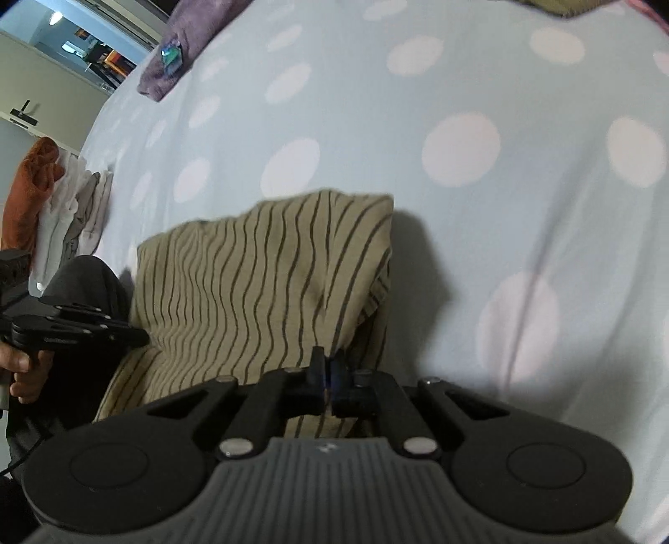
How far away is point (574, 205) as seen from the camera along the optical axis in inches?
6.31

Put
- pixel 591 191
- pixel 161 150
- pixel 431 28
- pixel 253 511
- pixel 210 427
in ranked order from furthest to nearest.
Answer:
pixel 161 150
pixel 431 28
pixel 591 191
pixel 210 427
pixel 253 511

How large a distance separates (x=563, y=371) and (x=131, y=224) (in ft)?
1.90

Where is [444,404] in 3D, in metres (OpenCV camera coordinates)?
(0.030, 0.033, 0.074)

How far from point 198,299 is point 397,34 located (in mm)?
343

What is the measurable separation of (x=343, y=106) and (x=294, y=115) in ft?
0.19

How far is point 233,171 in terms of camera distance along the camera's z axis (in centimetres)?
32.4

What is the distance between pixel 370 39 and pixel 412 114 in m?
0.15

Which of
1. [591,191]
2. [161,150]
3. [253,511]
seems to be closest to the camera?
[253,511]

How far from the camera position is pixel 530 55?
19.0 centimetres

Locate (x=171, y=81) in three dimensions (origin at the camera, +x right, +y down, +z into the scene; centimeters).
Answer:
(-35.6, -44.4, 53.7)

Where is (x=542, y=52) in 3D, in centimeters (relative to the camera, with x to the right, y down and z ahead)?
(20.1, -21.4, 18.4)

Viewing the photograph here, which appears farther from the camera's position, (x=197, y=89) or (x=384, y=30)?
(x=197, y=89)

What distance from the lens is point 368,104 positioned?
260 mm

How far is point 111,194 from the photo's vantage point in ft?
1.81

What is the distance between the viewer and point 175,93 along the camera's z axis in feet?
1.69

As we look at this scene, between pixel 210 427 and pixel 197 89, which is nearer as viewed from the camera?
pixel 210 427

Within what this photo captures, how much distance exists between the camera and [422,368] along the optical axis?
19.2cm

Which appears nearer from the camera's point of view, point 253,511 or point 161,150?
point 253,511

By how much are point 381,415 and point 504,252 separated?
0.16m

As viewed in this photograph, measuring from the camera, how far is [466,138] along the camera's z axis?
20.9 cm

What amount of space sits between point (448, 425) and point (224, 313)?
0.18m

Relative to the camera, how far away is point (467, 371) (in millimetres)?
177
